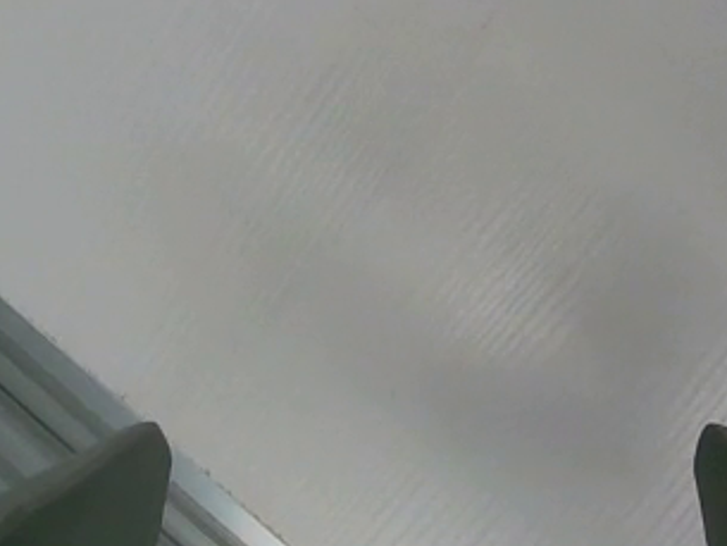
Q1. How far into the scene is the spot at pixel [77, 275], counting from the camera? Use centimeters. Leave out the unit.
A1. 37.3

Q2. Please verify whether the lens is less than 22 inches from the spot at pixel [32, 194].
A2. yes

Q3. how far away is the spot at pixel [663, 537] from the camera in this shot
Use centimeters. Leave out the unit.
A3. 31.4

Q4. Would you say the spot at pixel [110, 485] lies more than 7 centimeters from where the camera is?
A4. yes

